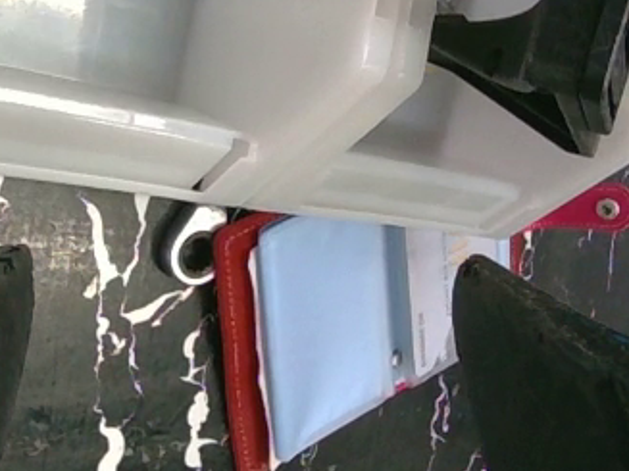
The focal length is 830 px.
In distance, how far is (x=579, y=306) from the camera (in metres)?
0.444

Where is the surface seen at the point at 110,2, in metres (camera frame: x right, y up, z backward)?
(-0.060, 0.068, -0.235)

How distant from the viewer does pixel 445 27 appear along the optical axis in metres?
0.237

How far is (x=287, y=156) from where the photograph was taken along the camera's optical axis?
0.215 meters

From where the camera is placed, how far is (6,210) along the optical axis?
0.232 m

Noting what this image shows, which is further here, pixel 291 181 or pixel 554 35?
pixel 291 181

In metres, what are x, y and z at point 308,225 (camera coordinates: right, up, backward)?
(-0.002, 0.004, -0.290)

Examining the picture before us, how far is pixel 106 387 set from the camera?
10.57 inches

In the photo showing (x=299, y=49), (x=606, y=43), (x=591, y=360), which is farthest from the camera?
(x=299, y=49)

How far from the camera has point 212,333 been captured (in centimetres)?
29.1

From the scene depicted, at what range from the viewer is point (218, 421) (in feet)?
0.993

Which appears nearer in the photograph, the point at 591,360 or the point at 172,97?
the point at 591,360

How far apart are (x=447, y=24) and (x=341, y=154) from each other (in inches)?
2.02

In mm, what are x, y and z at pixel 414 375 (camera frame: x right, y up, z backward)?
(41, -57, -354)

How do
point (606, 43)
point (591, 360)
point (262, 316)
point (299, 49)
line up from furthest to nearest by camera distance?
1. point (262, 316)
2. point (299, 49)
3. point (606, 43)
4. point (591, 360)

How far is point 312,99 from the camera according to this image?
7.92 inches

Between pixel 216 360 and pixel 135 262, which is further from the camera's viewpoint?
pixel 216 360

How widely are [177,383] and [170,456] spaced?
0.027 meters

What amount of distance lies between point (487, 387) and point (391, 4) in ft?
0.317

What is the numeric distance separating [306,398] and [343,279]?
4.6 cm

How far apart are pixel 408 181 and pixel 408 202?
0.010 meters

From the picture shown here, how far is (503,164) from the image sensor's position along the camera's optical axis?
0.964 ft
